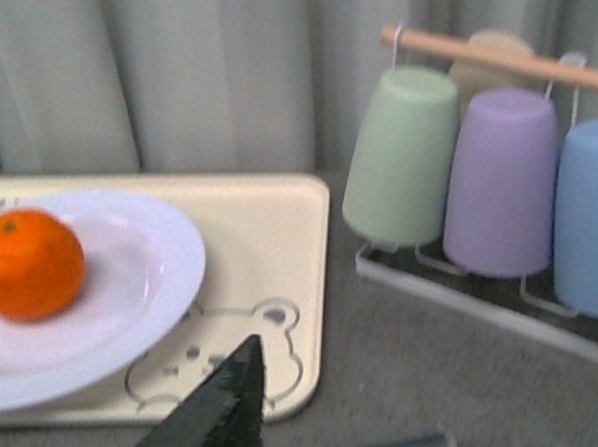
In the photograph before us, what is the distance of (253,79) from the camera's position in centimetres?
60.0

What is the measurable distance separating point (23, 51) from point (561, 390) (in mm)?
520

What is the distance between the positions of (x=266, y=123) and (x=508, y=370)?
0.327 meters

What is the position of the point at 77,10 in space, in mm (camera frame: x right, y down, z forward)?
(-186, -181, 571)

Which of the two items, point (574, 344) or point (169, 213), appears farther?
point (169, 213)

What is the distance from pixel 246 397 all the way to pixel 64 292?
43.1 cm

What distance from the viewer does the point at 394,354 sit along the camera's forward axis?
456mm

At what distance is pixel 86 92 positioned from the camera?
61.9cm

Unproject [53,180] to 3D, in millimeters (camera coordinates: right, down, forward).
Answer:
(-239, -42, 669)

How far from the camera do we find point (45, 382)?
0.423m

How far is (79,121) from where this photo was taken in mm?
642

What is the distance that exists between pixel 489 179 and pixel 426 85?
7.9 cm

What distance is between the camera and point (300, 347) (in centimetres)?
46.3

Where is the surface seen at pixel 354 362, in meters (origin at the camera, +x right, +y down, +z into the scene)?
(0.039, 0.096, 0.453)

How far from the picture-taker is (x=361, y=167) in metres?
0.461

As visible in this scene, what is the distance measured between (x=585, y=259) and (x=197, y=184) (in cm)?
38.5

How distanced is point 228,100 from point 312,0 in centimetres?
11.9

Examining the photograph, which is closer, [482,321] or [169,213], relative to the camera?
[482,321]

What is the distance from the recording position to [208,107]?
0.620 m

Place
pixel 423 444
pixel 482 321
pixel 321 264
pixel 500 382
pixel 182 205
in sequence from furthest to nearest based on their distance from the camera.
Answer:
pixel 182 205 > pixel 321 264 > pixel 482 321 > pixel 500 382 > pixel 423 444

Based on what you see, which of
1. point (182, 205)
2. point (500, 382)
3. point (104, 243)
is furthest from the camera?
point (182, 205)

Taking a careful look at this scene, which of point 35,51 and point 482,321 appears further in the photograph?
point 35,51

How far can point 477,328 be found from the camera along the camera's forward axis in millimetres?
468
